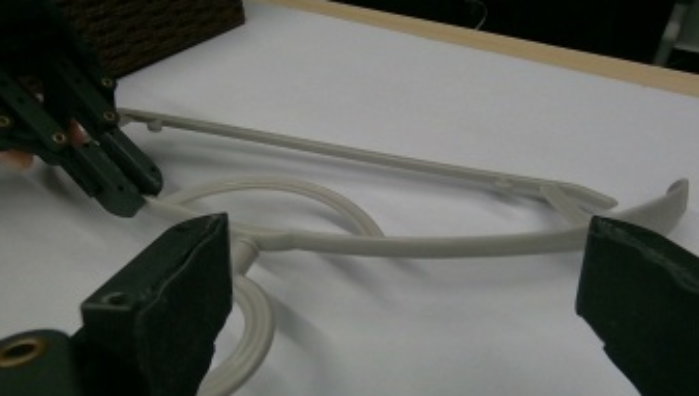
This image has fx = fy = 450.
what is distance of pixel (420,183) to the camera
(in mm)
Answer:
approx. 288mm
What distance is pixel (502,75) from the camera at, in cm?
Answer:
approx. 38.7cm
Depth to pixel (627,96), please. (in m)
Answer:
approx. 0.347m
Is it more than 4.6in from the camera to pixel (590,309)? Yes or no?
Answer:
no
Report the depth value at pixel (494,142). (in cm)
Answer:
approx. 31.6cm
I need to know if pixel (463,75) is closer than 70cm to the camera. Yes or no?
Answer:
yes
